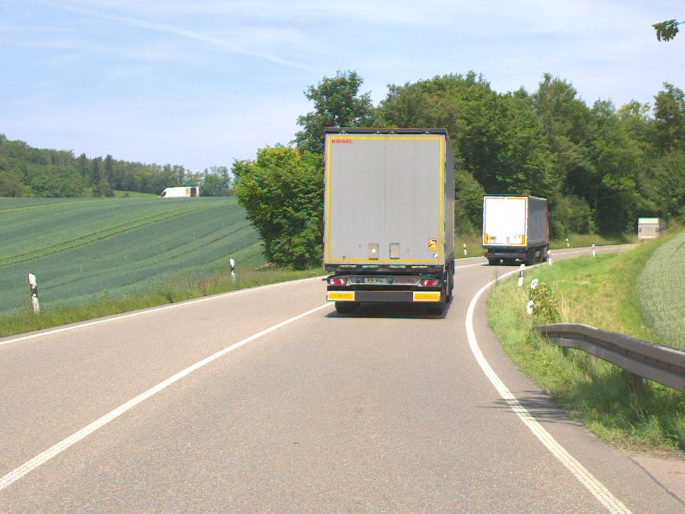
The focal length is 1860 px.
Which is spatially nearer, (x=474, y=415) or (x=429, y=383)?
(x=474, y=415)

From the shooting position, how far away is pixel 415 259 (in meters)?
38.0

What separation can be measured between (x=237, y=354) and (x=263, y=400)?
7.39 meters

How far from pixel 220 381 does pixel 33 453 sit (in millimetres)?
7264

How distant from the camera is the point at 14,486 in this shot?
11.7 meters

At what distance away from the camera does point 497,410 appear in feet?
58.0

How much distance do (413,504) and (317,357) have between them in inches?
571

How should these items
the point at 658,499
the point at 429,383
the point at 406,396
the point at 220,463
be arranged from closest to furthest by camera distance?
the point at 658,499
the point at 220,463
the point at 406,396
the point at 429,383

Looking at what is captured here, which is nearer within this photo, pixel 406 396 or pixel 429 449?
pixel 429 449

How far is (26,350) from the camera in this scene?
2669 centimetres

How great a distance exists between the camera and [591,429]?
15.9m

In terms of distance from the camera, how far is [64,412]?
671 inches

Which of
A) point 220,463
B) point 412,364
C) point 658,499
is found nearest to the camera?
point 658,499

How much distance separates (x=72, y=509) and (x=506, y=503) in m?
2.54

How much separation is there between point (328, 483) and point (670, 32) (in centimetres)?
551

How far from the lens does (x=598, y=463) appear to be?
43.9 ft

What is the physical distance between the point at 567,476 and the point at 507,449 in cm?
176

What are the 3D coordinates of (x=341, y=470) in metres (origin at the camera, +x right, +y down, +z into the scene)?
(-0.01, 1.45, 12.72)

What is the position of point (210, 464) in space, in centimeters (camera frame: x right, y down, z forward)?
(-92, 143, 1290)

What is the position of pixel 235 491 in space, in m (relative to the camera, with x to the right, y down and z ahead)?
(-0.66, 1.44, 11.49)

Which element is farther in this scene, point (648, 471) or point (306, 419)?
point (306, 419)

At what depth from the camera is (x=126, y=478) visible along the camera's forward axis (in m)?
12.2

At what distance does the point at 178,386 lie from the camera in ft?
65.7
